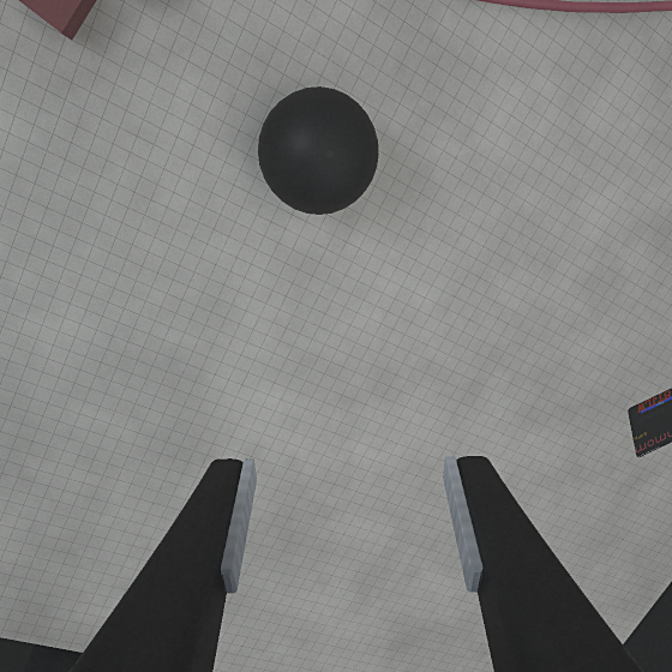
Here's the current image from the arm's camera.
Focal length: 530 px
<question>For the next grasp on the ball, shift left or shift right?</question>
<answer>left</answer>
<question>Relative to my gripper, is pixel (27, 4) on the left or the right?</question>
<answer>left</answer>
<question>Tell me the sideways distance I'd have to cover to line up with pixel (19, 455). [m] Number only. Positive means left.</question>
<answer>0.214</answer>
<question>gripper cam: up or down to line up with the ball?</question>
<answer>up</answer>
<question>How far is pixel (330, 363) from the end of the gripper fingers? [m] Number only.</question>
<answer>0.279</answer>
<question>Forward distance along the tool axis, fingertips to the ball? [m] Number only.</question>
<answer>0.202</answer>
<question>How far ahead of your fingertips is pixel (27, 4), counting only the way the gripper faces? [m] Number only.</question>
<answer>0.232</answer>
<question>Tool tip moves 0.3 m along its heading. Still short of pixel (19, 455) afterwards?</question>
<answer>No</answer>
